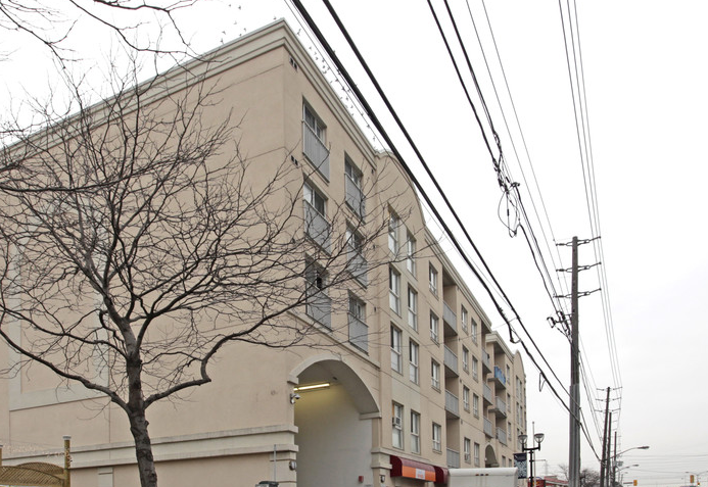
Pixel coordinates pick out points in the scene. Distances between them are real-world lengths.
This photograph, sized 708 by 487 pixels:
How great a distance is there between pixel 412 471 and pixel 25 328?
14.6 meters

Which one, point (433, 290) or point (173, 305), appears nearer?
point (173, 305)

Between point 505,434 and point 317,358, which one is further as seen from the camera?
point 505,434

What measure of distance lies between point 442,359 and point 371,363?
1351cm

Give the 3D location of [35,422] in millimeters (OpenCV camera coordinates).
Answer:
(-10033, 5630, 24789)

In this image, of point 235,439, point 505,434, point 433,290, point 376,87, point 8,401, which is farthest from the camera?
point 505,434

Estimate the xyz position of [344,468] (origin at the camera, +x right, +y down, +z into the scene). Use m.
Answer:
(-0.32, 7.62, 27.26)

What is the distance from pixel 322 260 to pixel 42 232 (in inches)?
231

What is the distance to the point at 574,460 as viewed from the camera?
31416 millimetres

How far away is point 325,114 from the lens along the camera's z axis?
2595 centimetres

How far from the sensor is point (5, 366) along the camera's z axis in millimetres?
26224

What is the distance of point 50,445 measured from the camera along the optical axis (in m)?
24.3

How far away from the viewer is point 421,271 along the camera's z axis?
36.8 meters

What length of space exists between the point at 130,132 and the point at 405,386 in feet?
68.4

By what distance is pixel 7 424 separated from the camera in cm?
2552

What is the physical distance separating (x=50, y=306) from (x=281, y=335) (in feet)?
25.7

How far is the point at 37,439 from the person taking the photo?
971 inches

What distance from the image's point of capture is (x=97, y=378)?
23.4m

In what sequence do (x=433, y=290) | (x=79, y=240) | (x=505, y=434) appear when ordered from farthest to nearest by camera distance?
(x=505, y=434) > (x=433, y=290) > (x=79, y=240)

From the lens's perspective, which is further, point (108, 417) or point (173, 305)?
point (108, 417)

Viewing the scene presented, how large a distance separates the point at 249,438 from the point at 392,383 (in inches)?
381

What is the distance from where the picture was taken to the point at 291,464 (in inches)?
806

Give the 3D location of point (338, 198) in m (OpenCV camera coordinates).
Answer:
(-0.52, -1.49, 26.74)
